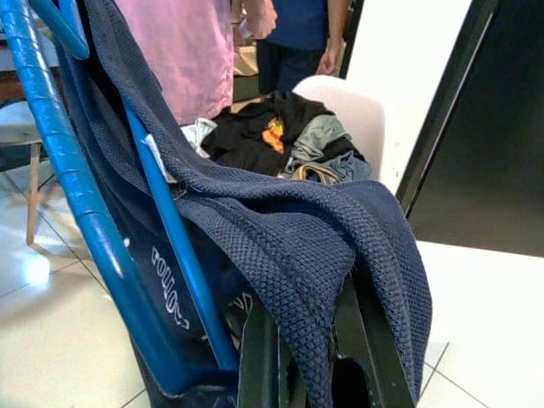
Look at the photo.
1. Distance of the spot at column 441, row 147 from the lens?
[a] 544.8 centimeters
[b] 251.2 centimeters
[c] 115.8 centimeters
c
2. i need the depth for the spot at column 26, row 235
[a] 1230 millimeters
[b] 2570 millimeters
a
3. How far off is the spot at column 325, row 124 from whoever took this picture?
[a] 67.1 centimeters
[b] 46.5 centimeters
a
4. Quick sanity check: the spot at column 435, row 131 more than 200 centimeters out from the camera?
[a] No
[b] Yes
a
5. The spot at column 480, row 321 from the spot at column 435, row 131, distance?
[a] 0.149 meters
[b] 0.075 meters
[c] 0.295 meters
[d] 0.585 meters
d
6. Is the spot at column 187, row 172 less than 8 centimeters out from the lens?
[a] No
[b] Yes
a
